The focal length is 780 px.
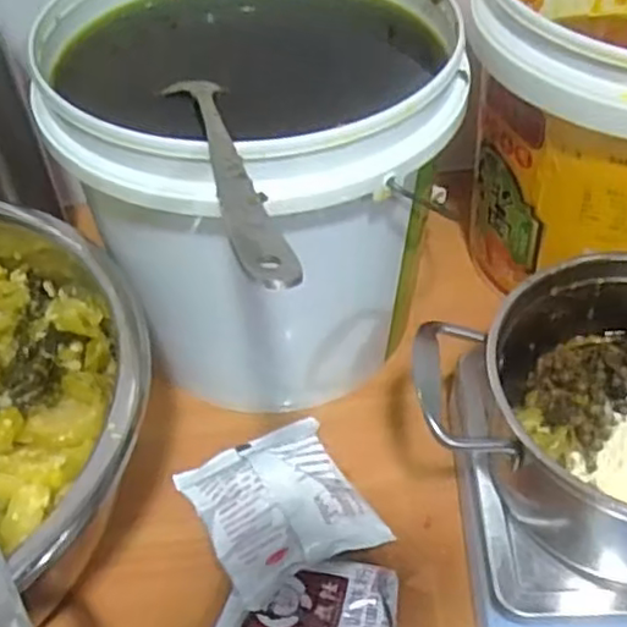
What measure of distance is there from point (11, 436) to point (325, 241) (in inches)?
6.51

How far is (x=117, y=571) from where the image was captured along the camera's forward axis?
408 mm

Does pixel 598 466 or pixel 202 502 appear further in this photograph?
pixel 202 502

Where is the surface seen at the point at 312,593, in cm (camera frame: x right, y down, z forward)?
(-0.1, 13.5, 37.8)

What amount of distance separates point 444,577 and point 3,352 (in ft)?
0.803

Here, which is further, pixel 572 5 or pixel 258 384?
pixel 572 5

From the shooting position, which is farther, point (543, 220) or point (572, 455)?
point (543, 220)

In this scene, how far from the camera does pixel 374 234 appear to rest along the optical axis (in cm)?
38.6

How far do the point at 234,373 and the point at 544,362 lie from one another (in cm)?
17.0

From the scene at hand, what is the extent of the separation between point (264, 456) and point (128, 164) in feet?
0.580

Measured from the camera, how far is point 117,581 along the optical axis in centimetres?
40.5

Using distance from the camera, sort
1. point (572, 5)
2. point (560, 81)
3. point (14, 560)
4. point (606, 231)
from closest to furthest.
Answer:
point (14, 560) < point (560, 81) < point (606, 231) < point (572, 5)

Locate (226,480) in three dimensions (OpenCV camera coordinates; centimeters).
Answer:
(-4.6, 9.0, 42.0)

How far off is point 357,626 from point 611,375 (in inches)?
6.54

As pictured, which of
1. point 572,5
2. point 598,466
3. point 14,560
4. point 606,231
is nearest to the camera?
point 14,560

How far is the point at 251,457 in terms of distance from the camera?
0.428 meters

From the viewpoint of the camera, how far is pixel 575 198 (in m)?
0.427

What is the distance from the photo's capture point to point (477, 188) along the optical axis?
0.512 meters

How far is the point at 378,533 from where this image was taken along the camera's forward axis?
0.395 metres

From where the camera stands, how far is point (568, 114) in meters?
0.393

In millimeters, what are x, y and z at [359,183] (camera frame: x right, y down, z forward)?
(20, -56, 339)

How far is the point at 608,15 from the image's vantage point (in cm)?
53.3

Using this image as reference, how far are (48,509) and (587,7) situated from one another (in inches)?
18.15
